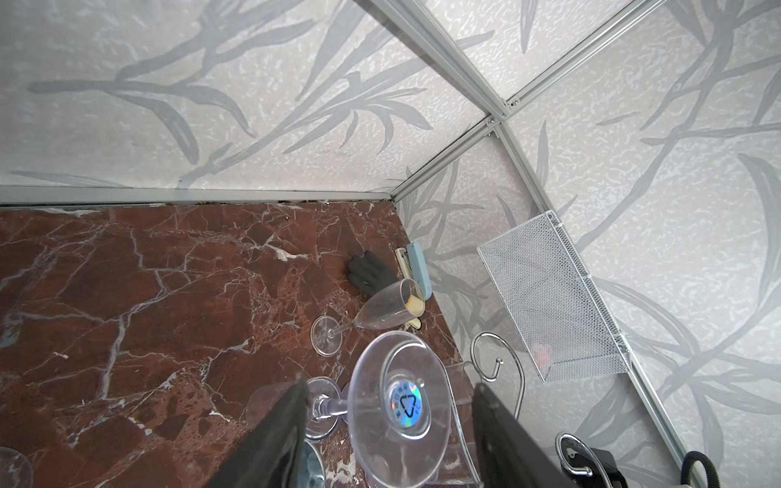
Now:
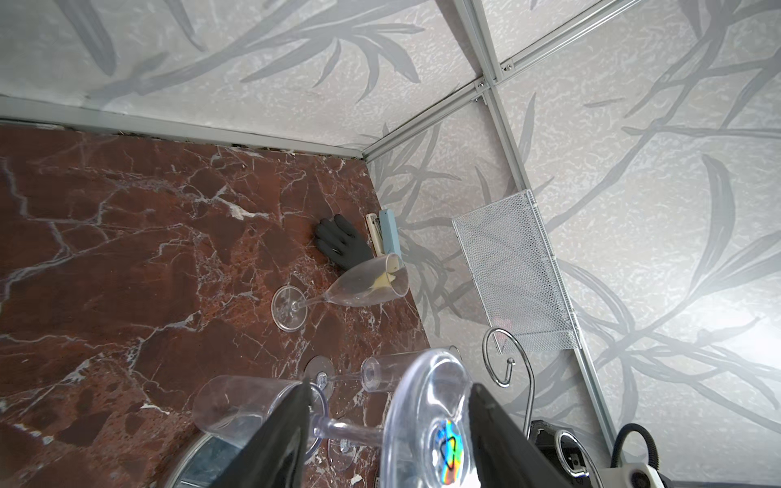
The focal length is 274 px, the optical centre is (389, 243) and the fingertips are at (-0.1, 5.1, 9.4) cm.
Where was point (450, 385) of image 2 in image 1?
[413, 359]
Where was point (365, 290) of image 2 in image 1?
[387, 314]
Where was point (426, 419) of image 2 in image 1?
[387, 379]
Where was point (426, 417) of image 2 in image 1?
[387, 377]
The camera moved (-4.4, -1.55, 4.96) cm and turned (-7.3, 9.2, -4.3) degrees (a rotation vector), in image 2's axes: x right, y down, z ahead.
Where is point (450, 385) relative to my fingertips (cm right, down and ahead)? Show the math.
In image 1: (413, 359)
Lens distortion: small
Without the rotation = (413, 359) rotated by (7.3, -9.2, 4.3) degrees = (362, 320)
Disparity in x = 362 − 450 = -88 px
Pixels from centre = 362 − 389 = -27 px
Depth = (focal length × move right − pixels from centre × move ahead) / disparity = (274 × (-4.4) − (-27) × 4.96) / (-88) = (-1205.6 − (-133.92)) / (-88) = -1071.68 / (-88) = 12.2 cm
Right of the camera ≈ 2.8 cm
Down from the camera ≈ 6.0 cm
Offset = (right, down, depth) − fingertips = (2.8, 6.0, 12.2) − (-0.1, 5.1, 9.4) = (2.9, 0.9, 2.8) cm
If I closed now, would that point be between the fingertips? no
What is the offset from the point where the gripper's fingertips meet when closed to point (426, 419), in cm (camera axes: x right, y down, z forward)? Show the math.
In image 1: (387, 379)
Lens distortion: small
Without the rotation = (387, 379) rotated by (7.3, -9.2, 4.3) degrees = (335, 338)
Disparity in x = 335 − 426 = -91 px
Pixels from centre = 335 − 389 = -54 px
Depth = (focal length × move right − pixels from centre × move ahead) / disparity = (274 × (-4.4) − (-54) × 4.96) / (-91) = (-1205.6 − (-267.84)) / (-91) = -937.76 / (-91) = 10.3 cm
Right of the camera ≈ 1.4 cm
Down from the camera ≈ 6.2 cm
Offset = (right, down, depth) − fingertips = (1.4, 6.2, 10.3) − (-0.1, 5.1, 9.4) = (1.5, 1.1, 0.9) cm
If I closed now, would that point be between the fingertips? maybe
